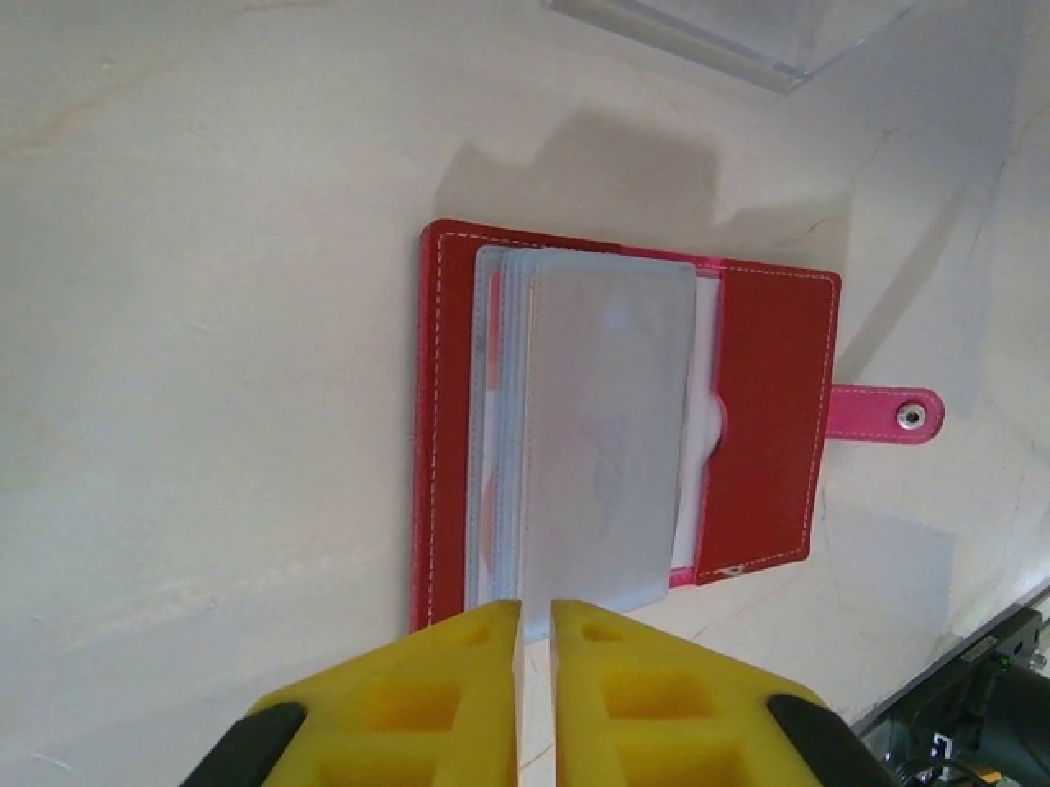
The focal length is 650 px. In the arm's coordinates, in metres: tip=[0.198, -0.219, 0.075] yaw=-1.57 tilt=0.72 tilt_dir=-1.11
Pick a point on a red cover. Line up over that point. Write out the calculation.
Red cover: pixel (778, 312)
Spot straight below the gripper: (363, 521)
Gap right in the picture ≈ 0.139 m
Gap up in the picture ≈ 0.042 m
Picture right, in the arm's axes = (cos(yaw), sin(yaw)) = (cos(-1.57), sin(-1.57)) = (0.001, -1.000)
Picture up, in the arm's axes = (-sin(yaw), cos(yaw)) = (1.000, 0.001)
Move = gap right × picture right + gap up × picture up = 0.139 × (0.001, -1.000) + 0.042 × (1.000, 0.001) = (0.042, -0.139) m
New position = tip + move = (0.198, -0.219) + (0.042, -0.139) = (0.240, -0.358) m
Length of the move = √(0.042² + (-0.139)²) = 0.145 m
Lined up before moving (within 0.02 m)? 0.145 ≥ 0.02, so no
